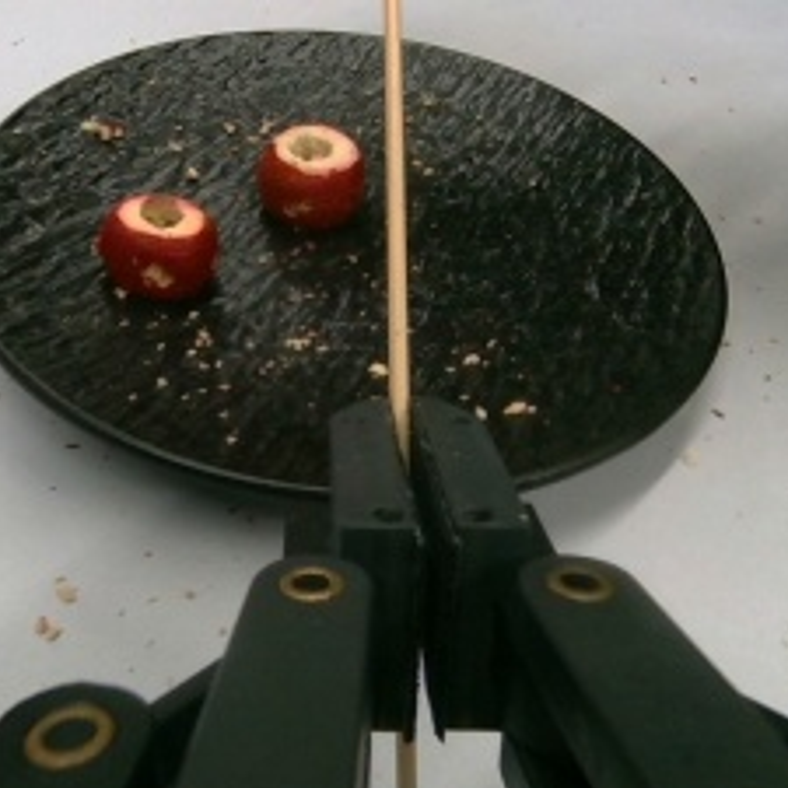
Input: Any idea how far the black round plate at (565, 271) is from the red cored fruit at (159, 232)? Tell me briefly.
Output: 11.3 cm
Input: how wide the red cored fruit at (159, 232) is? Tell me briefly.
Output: I'd estimate 2.9 cm.
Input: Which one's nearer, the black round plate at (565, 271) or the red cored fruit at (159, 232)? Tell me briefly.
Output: The red cored fruit is the nearer one.
